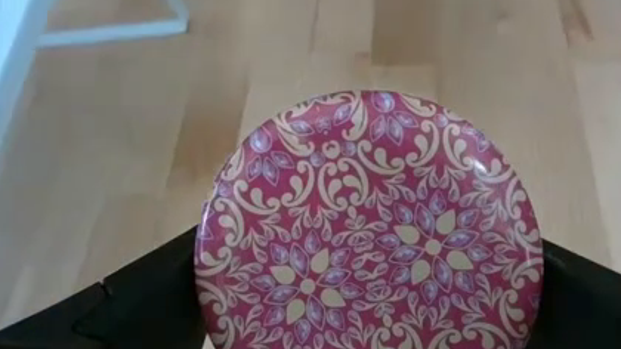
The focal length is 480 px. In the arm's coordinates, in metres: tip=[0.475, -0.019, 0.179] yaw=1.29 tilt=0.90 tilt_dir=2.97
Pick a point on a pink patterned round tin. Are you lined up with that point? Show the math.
Pink patterned round tin: pixel (370, 255)
Going straight down, the gripper lands at: (356, 247)
Gap right in the picture ≈ 0.003 m
Gap up in the picture ≈ -0.011 m
Picture right, in the arm's axes = (cos(yaw), sin(yaw)) = (cos(1.29), sin(1.29)) = (0.277, 0.961)
Picture up, in the arm's axes = (-sin(yaw), cos(yaw)) = (-0.961, 0.277)
Move = gap right × picture right + gap up × picture up = 0.003 × (0.277, 0.961) + (-0.011) × (-0.961, 0.277) = (0.011, 0.000) m
Target = tip + move = (0.475, -0.019) + (0.011, 0.000) = (0.486, -0.019) m
Distance to move = √(0.011² + 0.000²) = 0.011 m
Lined up (within 0.02 m)? 0.011 < 0.02, so yes
